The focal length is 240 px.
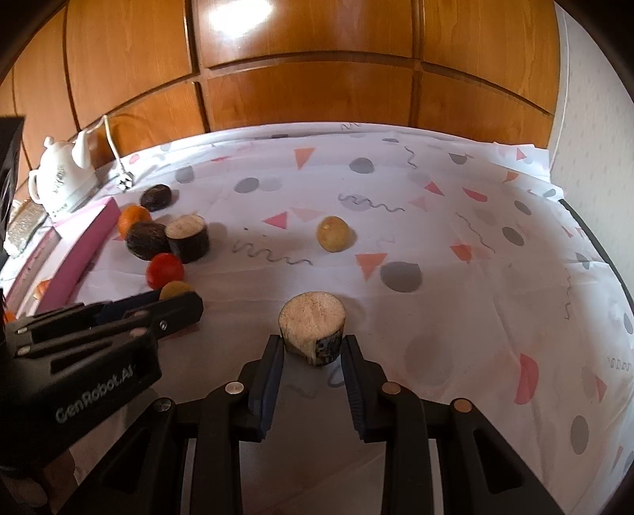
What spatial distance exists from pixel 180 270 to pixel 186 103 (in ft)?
1.293

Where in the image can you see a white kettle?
(60, 178)

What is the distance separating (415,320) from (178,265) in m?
0.166

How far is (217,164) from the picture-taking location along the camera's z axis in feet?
0.895

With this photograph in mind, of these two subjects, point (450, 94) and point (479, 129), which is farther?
point (479, 129)

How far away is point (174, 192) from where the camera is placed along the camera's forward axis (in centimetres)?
27.0

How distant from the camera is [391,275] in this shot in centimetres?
16.6

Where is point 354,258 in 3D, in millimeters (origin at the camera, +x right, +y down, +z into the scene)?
(31, -14, 179)

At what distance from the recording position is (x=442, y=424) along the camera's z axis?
0.204ft

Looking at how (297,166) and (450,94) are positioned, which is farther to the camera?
(450,94)

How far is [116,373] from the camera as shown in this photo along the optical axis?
0.151 ft

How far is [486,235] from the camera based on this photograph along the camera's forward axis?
19.6cm

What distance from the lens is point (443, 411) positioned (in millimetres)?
68

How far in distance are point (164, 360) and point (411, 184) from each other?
0.293 metres

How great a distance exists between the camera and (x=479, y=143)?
1.072ft

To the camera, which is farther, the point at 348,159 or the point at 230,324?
the point at 348,159

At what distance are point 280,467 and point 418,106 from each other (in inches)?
20.15

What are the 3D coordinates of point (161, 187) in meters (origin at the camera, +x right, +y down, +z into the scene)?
(-0.187, -0.112, 0.247)
